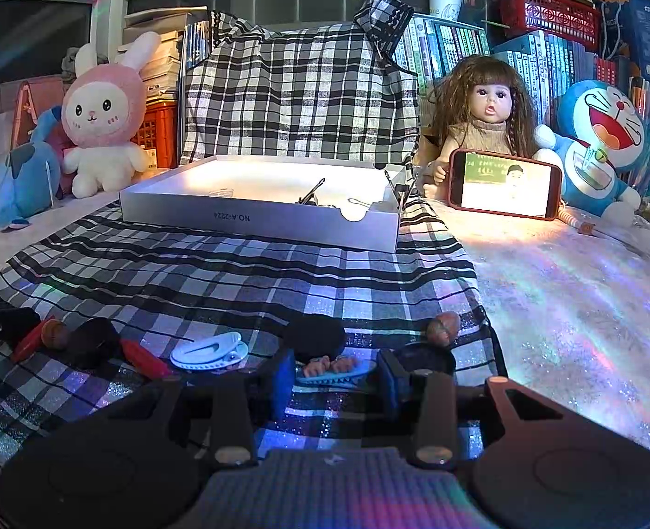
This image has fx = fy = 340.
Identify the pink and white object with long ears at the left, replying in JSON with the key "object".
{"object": "plush rabbit toy"}
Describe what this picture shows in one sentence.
A dark gripper points at a checked black and white cloth with an open white box and small light blue items on it, with plush toys, a long-haired doll, a phone and rows of books behind.
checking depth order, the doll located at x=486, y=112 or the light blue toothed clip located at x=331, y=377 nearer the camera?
The closer one is the light blue toothed clip.
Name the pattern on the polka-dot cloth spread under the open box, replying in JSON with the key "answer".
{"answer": "The cloth is not polka-dot; it has a black and white checked pattern."}
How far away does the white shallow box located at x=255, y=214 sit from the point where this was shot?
Approximately 308 millimeters.
